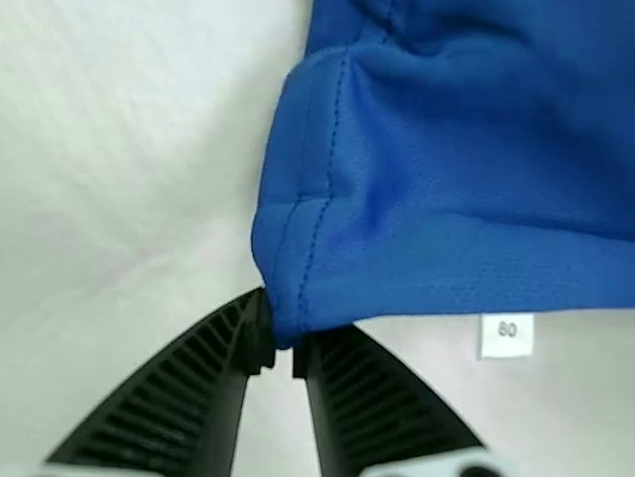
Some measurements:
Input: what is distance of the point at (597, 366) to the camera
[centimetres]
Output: 18.0 centimetres
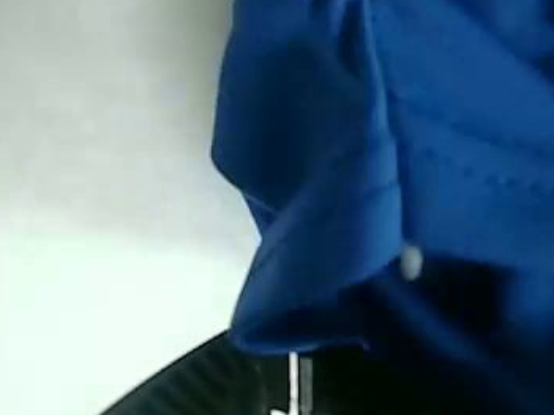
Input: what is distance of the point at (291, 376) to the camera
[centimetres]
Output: 12.3 centimetres
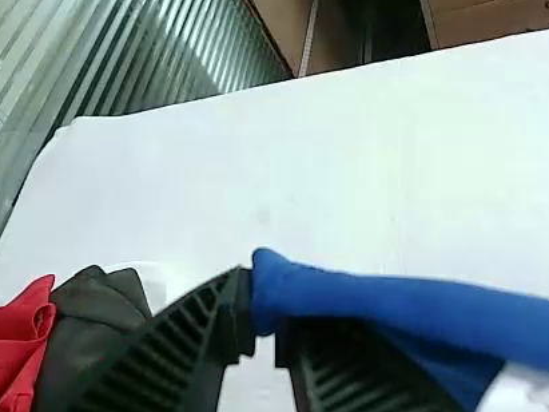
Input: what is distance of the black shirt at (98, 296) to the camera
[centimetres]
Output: 42.4 centimetres
